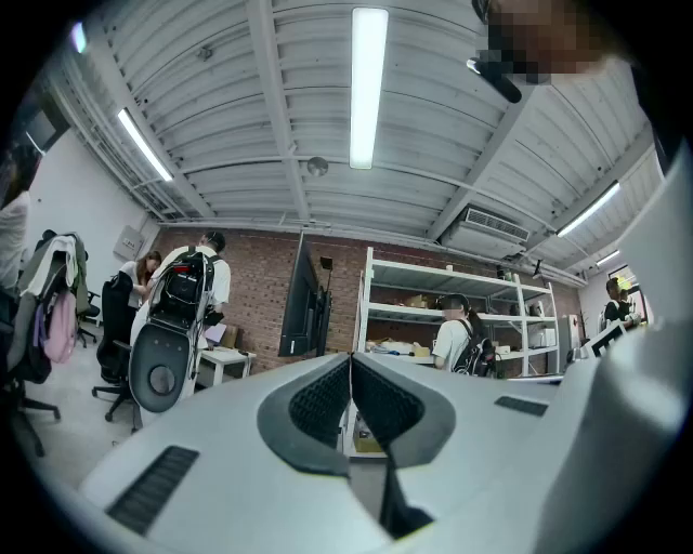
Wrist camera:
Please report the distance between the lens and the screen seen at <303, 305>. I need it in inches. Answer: 38.7
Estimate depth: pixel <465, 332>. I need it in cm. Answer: 91.6
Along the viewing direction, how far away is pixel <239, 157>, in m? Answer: 1.533
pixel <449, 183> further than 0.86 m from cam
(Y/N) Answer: Y
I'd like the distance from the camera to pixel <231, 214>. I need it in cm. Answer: 261.6
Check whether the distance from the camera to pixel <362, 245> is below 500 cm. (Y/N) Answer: Y
